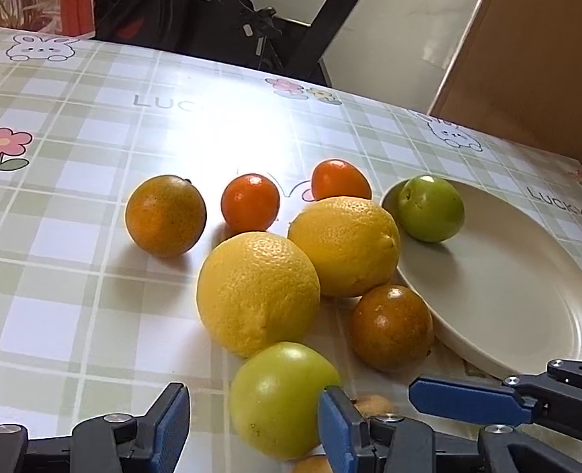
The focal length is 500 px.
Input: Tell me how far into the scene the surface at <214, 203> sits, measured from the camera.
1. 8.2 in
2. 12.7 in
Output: 2
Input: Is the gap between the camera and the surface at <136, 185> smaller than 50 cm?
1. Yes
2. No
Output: 1
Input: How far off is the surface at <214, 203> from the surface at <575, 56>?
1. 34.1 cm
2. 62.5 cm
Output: 2
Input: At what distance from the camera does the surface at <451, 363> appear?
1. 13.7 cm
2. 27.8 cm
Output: 2
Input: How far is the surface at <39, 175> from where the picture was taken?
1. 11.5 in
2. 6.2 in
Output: 1
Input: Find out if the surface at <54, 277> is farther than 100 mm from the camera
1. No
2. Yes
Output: 2
